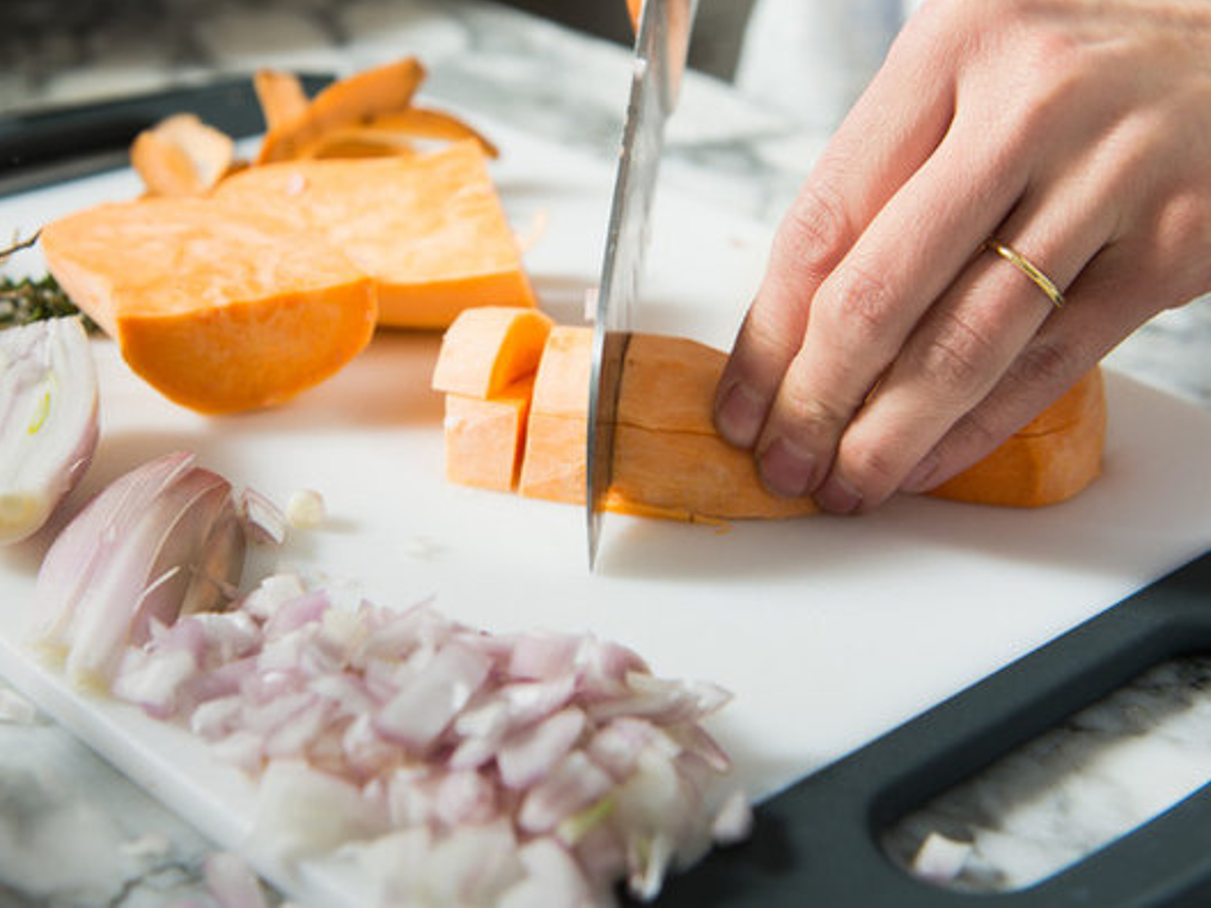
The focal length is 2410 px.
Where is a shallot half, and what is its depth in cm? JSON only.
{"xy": [138, 562], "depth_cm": 44.9}
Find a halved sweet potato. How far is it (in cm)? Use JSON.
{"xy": [214, 299], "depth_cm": 50.8}
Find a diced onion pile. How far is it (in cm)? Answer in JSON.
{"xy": [443, 748], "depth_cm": 41.2}
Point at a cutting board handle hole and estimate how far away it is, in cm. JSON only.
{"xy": [1069, 787], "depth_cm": 44.0}
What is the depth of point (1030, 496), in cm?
50.0
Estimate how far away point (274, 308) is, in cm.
51.0
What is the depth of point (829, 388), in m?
0.478
